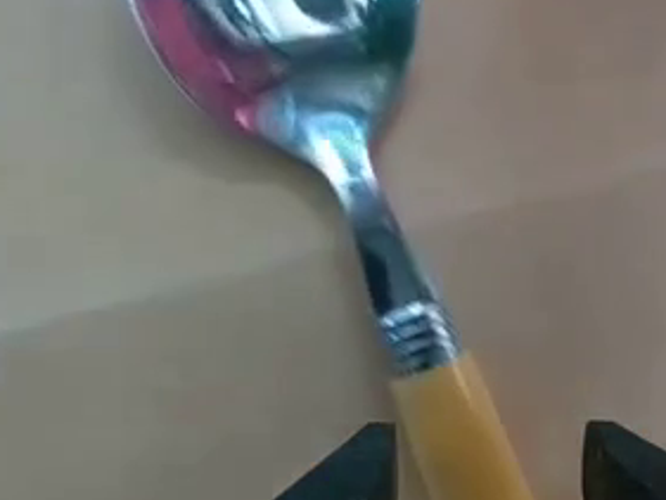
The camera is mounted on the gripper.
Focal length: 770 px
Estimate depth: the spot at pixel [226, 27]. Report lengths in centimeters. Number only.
11.4

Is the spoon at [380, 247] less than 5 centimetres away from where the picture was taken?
No.

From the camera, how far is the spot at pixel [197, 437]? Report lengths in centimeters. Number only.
11.8

